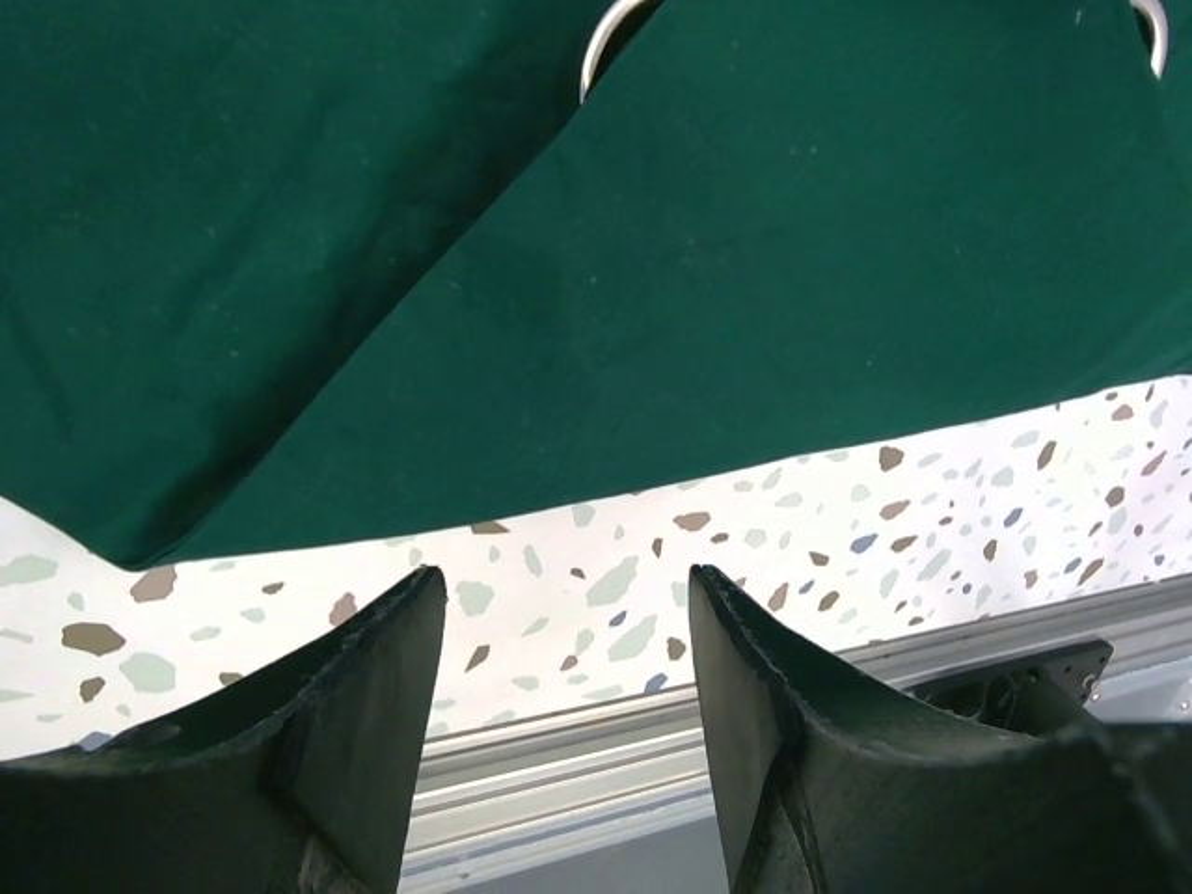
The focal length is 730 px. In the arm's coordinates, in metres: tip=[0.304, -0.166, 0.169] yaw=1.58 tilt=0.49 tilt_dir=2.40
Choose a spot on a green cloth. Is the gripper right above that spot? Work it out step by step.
Green cloth: at (822, 224)
Where the gripper would land: (455, 355)
Gap right in the image ≈ 0.141 m
Gap up in the image ≈ 0.039 m
Image right, in the arm's axes = (cos(yaw), sin(yaw)) = (cos(1.58), sin(1.58)) = (-0.009, 1.000)
Image up, in the arm's axes = (-sin(yaw), cos(yaw)) = (-1.000, -0.009)
Move = gap right × image right + gap up × image up = 0.141 × (-0.009, 1.000) + 0.039 × (-1.000, -0.009) = (-0.040, 0.141) m
Goal = tip + move = (0.304, -0.166) + (-0.040, 0.141) = (0.264, -0.025) m
Distance to move = √((-0.040)² + 0.141²) = 0.147 m
Lined up (within 0.02 m)? 0.147 ≥ 0.02, so no
